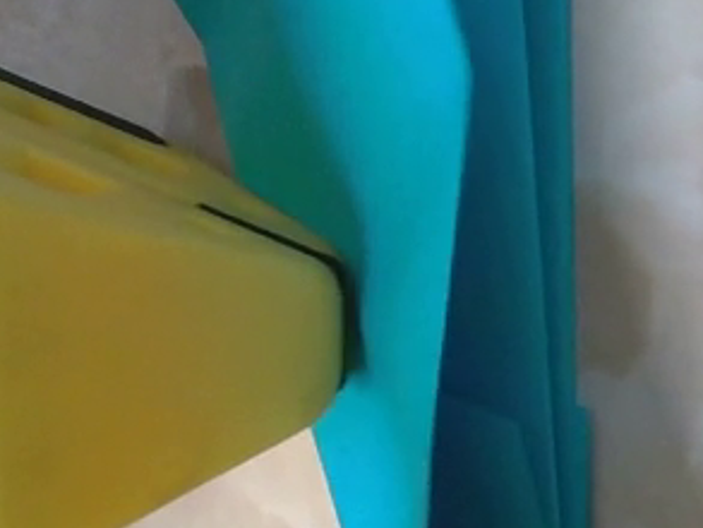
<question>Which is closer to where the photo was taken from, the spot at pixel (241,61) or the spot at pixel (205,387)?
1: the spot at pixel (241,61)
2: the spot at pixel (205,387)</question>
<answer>2</answer>
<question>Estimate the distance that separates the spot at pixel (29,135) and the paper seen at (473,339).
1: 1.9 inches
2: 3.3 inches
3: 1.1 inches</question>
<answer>1</answer>
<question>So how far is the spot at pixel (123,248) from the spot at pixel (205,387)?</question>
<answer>0.6 inches</answer>
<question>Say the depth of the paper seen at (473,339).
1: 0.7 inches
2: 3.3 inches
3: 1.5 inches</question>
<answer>2</answer>
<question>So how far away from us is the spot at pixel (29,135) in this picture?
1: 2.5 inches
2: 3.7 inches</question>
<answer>2</answer>
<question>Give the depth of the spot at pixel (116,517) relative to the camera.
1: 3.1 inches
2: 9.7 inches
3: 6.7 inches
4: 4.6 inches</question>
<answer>1</answer>
